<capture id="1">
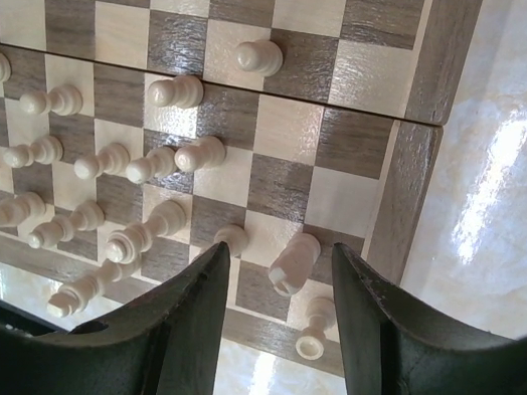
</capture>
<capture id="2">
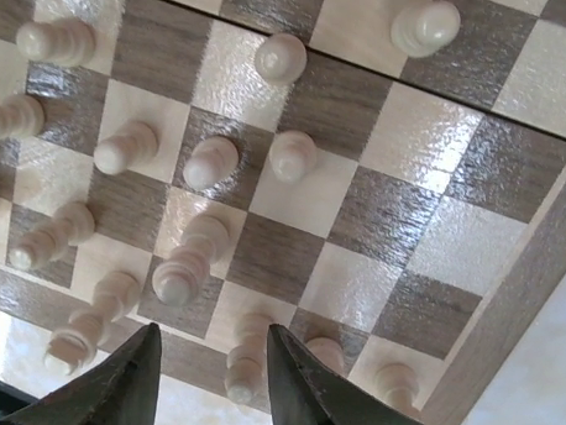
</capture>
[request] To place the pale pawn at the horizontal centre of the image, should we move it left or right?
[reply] right
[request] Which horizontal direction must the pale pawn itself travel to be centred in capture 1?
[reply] right
